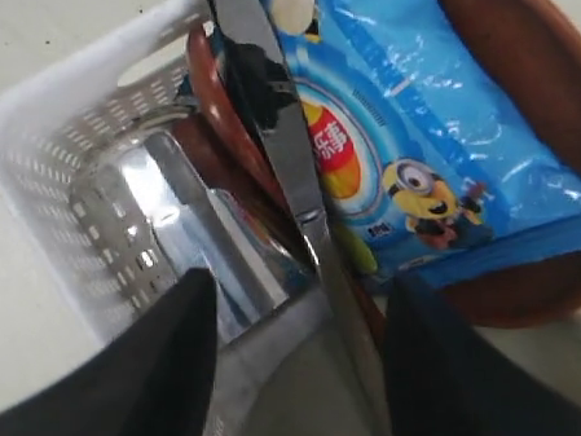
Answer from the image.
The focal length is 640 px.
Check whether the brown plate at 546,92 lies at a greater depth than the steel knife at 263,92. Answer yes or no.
No.

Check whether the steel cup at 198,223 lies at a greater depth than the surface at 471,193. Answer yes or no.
Yes.

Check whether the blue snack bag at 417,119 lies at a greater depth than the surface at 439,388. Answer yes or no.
Yes.

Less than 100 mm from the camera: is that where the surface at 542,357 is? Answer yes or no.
No.

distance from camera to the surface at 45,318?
26.8 cm.

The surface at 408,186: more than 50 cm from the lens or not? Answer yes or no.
No.

